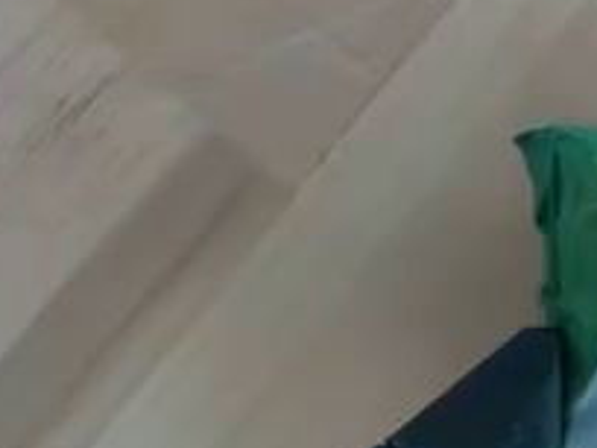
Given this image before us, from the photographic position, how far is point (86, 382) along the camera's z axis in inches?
4.66

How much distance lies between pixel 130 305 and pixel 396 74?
0.132 ft

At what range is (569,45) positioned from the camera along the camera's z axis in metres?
0.098

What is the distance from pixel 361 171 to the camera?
10.6cm

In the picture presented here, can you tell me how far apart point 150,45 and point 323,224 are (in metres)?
0.027

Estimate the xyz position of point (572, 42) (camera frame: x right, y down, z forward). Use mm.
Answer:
(29, -19, 98)

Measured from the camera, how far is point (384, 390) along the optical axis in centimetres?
10.8

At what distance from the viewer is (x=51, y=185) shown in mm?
117

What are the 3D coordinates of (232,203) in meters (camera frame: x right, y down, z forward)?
(-0.007, -0.002, 0.111)

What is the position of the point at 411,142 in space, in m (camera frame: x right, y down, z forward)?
(0.012, -0.009, 0.104)

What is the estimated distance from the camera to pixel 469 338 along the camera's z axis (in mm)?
105

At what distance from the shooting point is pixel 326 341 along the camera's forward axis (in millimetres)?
109

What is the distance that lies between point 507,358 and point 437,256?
16 millimetres

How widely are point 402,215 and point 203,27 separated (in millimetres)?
30

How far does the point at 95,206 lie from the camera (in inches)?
4.55

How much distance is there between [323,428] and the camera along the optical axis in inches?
4.36

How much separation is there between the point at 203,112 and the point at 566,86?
0.040 metres
